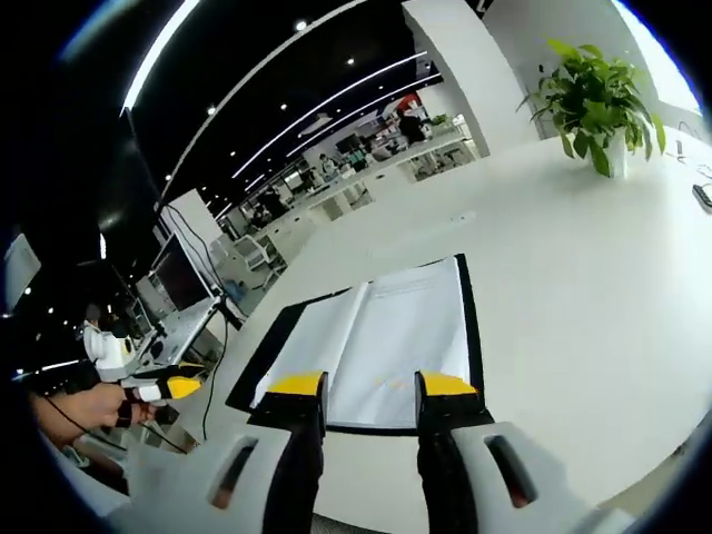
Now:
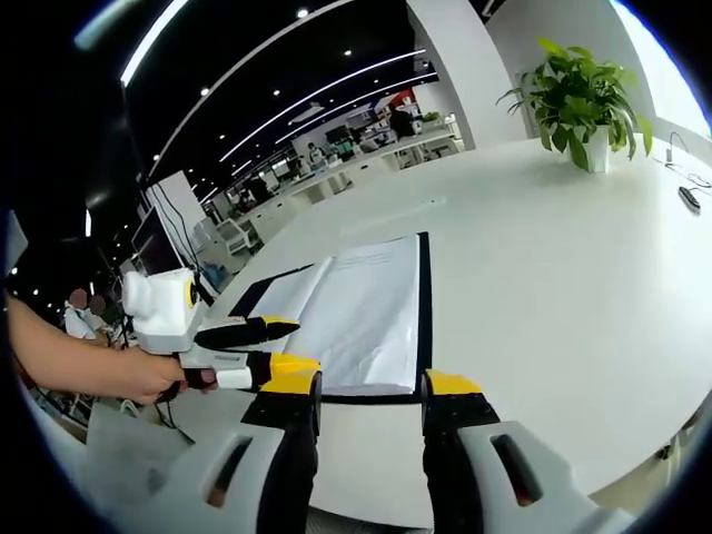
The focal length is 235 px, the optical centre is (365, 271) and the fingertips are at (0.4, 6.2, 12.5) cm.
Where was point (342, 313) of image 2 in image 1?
[391, 345]
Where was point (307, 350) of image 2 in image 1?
[358, 387]
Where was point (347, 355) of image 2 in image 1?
[402, 391]
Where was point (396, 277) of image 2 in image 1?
[440, 306]
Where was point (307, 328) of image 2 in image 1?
[355, 362]
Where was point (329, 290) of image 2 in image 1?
[372, 320]
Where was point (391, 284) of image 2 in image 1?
[435, 313]
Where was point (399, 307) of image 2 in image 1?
[449, 341]
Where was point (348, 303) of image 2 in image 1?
[396, 334]
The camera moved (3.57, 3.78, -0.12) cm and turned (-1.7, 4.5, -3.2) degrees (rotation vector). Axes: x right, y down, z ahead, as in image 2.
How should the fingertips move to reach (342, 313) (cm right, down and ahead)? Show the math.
Match in image 1: (391, 345)
Lens distortion: small
With the camera's turn undone = (391, 345) rotated by (1.7, -4.5, 3.2) degrees = (368, 338)
Parallax in x = 368 - 342 = 26 px
Pixels from centre = 368 - 365 = 3 px
Depth = (focal length * move right - pixels from centre * move ahead) / parallax = (235 * 3.57 - 3 * (-0.12)) / 26 = (838.95 - (-0.36)) / 26 = 839.31 / 26 = 32.3 cm
Right of the camera = (x - centre x) * depth / focal length = (342 - 365) * 32.3 / 235 = -3.2 cm
Down from the camera = (y - centre y) * depth / focal length = (313 - 271) * 32.3 / 235 = 5.8 cm
From the fingertips = (right, down, depth) - fingertips = (-3.2, 5.8, 32.3) - (0.4, 6.2, 12.5) = (-3.6, -0.4, 19.8) cm
Between the fingers? no
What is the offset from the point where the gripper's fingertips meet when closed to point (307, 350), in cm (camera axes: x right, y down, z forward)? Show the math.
Match in image 1: (358, 387)
Lens distortion: too large to triangulate
Estimated depth: about 28.1 cm
Right of the camera: about -7.3 cm
Down from the camera: about 10.1 cm
From the fingertips = (right, down, depth) - fingertips = (-7.3, 10.1, 28.1) - (0.4, 6.2, 12.5) = (-7.7, 3.9, 15.6) cm
Between the fingers? no
